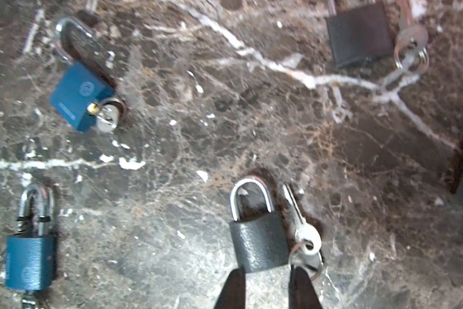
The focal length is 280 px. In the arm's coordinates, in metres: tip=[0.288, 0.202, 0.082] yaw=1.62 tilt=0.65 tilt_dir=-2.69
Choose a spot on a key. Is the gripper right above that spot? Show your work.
Key: pixel (304, 233)
Spot straight below the gripper: (297, 231)
Gap right in the picture ~ 0.005 m
Gap up in the picture ~ 0.000 m
Picture right, in the arm's axes = (cos(yaw), sin(yaw)) = (cos(1.62), sin(1.62)) = (-0.049, 0.999)
Picture up, in the arm's axes = (-sin(yaw), cos(yaw)) = (-0.999, -0.049)
Move = gap right * picture right + gap up * picture up = 0.005 * (-0.049, 0.999) + 0.000 * (-0.999, -0.049) = (0.000, 0.005) m
New position = tip + move = (0.288, 0.202) + (0.000, 0.005) = (0.288, 0.207) m
Distance to move = sqrt(0.000**2 + 0.005**2) = 0.005 m
Lined up (within 0.02 m)? 0.005 < 0.02, so yes
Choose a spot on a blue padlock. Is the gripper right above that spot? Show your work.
Blue padlock: pixel (30, 252)
Spot straight below the gripper: (297, 231)
Gap right in the picture ~ -0.193 m
Gap up in the picture ~ -0.022 m
Picture right, in the arm's axes = (cos(yaw), sin(yaw)) = (cos(1.62), sin(1.62)) = (-0.049, 0.999)
Picture up, in the arm's axes = (-sin(yaw), cos(yaw)) = (-0.999, -0.049)
Move = gap right * picture right + gap up * picture up = -0.193 * (-0.049, 0.999) + (-0.022) * (-0.999, -0.049) = (0.031, -0.192) m
New position = tip + move = (0.288, 0.202) + (0.031, -0.192) = (0.319, 0.010) m
Distance to move = sqrt(0.031**2 + (-0.192)**2) = 0.194 m
Lined up (within 0.02 m)? 0.194 >= 0.02, so no
